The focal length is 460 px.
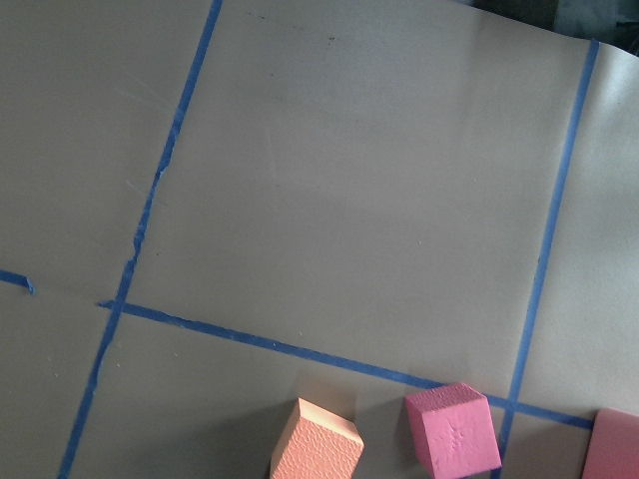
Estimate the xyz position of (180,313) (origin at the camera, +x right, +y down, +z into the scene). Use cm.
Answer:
(-13.6, 7.4, 44.7)

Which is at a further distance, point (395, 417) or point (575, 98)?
point (575, 98)

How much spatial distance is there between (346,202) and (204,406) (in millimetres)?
243

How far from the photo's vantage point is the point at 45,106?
1.495 feet

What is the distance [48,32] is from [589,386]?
656 mm

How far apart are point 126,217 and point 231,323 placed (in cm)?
14.6

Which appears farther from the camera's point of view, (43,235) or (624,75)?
(624,75)

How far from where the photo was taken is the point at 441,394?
1.429ft

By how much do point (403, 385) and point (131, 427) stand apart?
0.863 ft

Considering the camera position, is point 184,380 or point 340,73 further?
point 340,73

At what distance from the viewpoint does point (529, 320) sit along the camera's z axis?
47.2cm

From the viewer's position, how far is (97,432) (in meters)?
0.43

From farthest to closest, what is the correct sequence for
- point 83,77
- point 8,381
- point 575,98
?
point 575,98, point 83,77, point 8,381

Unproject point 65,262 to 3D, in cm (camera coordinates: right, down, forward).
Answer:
(-24.5, 2.4, 44.3)

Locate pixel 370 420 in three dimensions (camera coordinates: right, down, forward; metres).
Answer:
(0.049, 0.178, 0.450)

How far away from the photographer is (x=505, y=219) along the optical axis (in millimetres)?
480

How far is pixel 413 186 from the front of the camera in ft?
1.56

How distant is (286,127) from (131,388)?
0.970 ft

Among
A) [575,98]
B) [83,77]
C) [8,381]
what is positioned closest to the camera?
[8,381]

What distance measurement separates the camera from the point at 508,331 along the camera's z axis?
469mm

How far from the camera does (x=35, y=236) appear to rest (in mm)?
444

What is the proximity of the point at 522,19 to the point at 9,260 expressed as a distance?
0.59 meters

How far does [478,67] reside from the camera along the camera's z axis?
49.3cm
